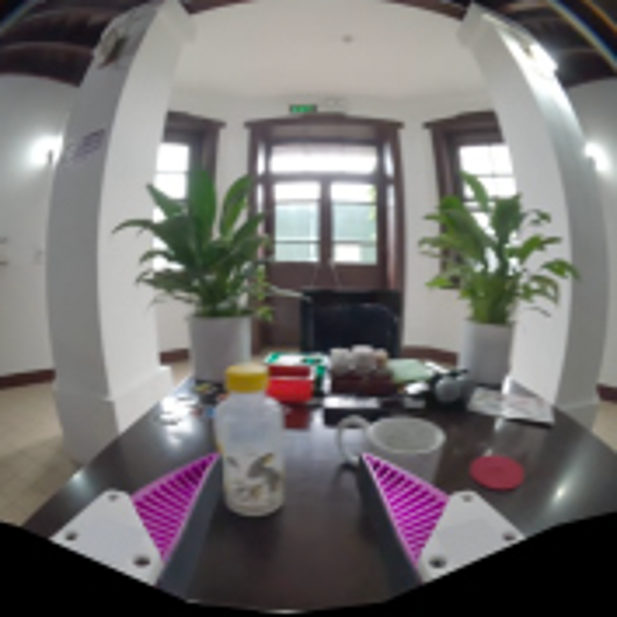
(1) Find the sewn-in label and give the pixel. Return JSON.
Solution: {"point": null}
(2) Give a pixel on a red coaster, and its distance along the optical axis in centimetres. Return JSON.
Solution: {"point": [496, 472], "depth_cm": 31.9}
